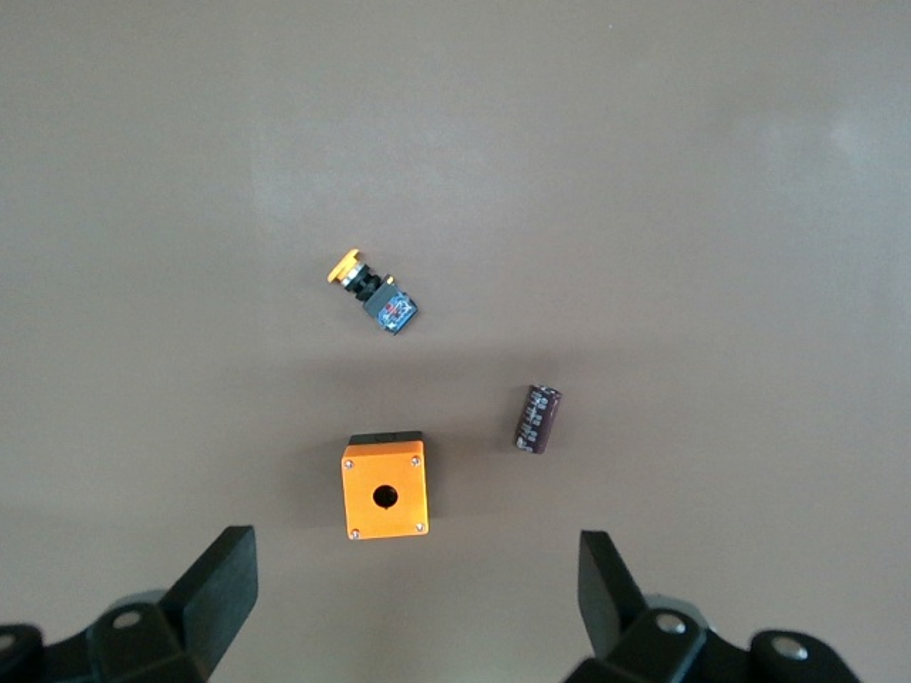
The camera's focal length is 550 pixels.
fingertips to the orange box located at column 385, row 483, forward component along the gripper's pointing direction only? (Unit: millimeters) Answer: 310
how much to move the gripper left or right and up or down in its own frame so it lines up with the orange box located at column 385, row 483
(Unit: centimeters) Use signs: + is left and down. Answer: 5.1, 9.9
